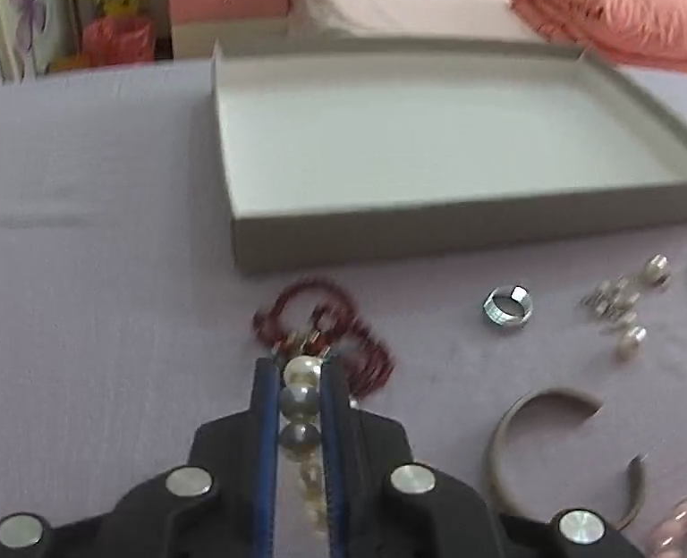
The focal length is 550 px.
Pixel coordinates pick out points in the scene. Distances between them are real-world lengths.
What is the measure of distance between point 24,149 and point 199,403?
0.239 meters

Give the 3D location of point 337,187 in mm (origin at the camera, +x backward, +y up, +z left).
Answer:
(-304, 51, 3)

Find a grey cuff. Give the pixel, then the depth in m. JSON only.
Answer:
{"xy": [517, 436], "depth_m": 0.203}

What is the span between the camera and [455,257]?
0.271m

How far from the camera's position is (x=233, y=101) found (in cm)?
36.7

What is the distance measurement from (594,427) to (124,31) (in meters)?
2.028

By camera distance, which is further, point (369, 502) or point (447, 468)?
point (447, 468)

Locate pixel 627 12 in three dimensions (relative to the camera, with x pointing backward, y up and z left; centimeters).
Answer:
(-111.6, 64.0, -72.1)

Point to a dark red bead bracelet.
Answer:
[374,356]

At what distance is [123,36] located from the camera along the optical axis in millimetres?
1639

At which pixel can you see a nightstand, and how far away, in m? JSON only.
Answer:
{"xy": [226, 3], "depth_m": 1.745}

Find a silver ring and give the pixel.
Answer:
(508, 307)

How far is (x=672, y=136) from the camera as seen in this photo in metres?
0.354

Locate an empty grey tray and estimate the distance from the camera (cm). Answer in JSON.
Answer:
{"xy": [481, 231], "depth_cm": 26.5}

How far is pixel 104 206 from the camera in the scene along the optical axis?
282mm

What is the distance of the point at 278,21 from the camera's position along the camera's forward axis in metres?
1.836

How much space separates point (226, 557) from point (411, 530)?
0.025 metres

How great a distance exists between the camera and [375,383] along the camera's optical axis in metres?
0.215

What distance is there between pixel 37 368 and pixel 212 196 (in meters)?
0.136

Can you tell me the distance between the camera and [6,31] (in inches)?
46.71

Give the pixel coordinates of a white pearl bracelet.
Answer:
[302, 410]

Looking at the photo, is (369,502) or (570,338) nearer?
(369,502)
